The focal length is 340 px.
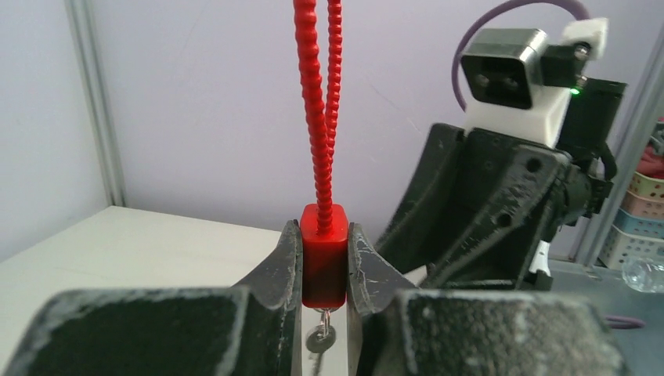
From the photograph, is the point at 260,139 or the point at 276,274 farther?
the point at 260,139

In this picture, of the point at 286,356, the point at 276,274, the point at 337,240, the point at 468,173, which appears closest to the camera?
the point at 286,356

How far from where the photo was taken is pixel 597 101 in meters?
0.222

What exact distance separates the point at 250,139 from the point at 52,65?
1.231 feet

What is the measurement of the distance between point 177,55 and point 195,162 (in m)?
0.221

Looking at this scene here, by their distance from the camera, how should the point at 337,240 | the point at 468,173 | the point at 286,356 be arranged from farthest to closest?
the point at 468,173 → the point at 337,240 → the point at 286,356

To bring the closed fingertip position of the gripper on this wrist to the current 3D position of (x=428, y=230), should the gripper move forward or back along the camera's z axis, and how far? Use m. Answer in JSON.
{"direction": "forward", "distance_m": 0.069}

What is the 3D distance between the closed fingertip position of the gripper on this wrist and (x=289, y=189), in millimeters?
588

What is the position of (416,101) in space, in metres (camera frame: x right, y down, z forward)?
(0.151, -0.162, 0.622)

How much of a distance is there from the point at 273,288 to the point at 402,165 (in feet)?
2.020

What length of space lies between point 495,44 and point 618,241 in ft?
2.101

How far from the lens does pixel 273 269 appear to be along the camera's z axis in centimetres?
9.1

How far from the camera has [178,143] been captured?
0.731 m

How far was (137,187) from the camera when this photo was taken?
2.592ft

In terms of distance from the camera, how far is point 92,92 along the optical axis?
692 mm

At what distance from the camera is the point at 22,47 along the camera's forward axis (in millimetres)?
563

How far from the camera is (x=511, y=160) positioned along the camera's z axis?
17.9 centimetres

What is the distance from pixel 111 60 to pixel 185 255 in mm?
433

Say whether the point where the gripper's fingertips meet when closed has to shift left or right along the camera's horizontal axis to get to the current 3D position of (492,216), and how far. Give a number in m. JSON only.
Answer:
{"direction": "right", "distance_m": 0.086}

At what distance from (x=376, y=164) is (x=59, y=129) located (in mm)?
619

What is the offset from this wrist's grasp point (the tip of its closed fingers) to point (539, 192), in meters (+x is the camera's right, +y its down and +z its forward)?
(0.105, -0.016, 0.018)

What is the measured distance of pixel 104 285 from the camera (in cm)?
52.2

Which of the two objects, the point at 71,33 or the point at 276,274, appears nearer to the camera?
the point at 276,274

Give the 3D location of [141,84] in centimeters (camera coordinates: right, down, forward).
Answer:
(-40.1, -21.7, 69.4)

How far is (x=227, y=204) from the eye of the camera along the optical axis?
0.766m

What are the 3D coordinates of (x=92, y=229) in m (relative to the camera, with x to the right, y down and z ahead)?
(-0.484, 0.082, 0.666)

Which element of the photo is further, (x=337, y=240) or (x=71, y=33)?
(x=71, y=33)
